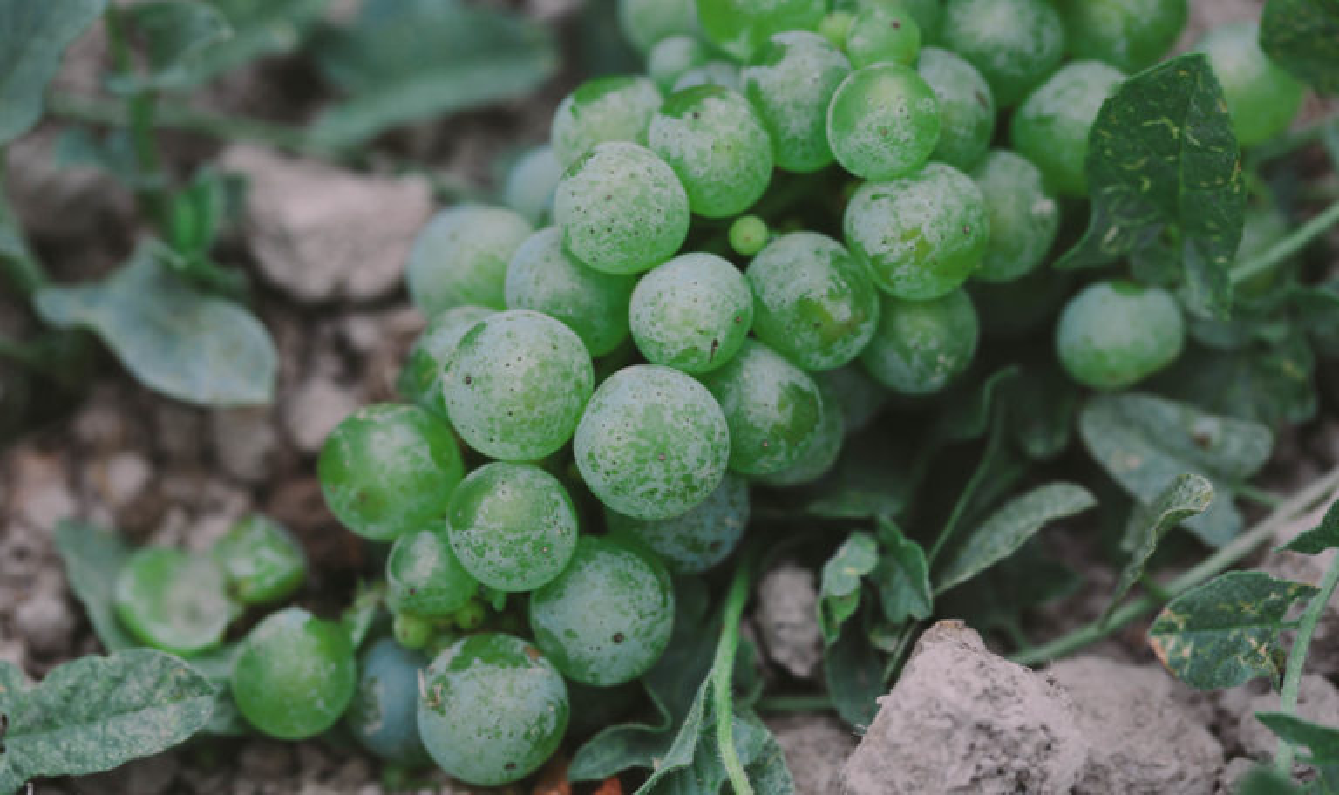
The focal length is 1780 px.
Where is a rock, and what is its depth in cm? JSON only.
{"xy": [328, 225], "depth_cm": 22.5}
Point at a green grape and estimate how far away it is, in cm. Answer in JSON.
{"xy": [652, 443], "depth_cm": 16.4}
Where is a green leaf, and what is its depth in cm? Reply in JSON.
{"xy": [1167, 180], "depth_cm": 18.4}
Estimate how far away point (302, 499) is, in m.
0.21
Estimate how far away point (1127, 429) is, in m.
0.20
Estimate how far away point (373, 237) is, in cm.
22.7
